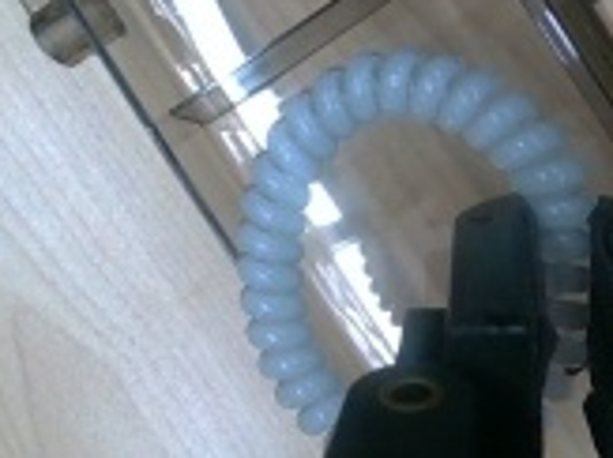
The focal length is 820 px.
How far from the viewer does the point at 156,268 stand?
0.19 m

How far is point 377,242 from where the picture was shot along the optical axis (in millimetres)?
187

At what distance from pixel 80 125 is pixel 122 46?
51 millimetres

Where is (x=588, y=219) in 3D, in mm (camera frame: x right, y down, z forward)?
(36, -1, 99)

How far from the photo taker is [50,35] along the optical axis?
0.15m

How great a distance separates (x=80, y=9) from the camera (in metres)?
0.14

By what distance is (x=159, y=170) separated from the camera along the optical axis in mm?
193

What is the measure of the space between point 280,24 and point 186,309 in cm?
6.7

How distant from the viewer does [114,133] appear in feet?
0.64

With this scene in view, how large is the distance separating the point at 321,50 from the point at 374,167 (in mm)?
29

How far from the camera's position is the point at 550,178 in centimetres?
9.8

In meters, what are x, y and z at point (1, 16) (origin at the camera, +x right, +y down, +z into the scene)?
(-0.065, -0.047, 0.197)

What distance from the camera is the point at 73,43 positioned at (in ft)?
0.48

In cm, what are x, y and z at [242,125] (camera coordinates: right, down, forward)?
(-1.3, -2.3, 19.0)

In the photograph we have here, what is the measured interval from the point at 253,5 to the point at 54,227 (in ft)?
0.22

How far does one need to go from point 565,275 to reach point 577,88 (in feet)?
0.32

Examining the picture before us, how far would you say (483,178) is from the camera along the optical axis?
18.4 cm
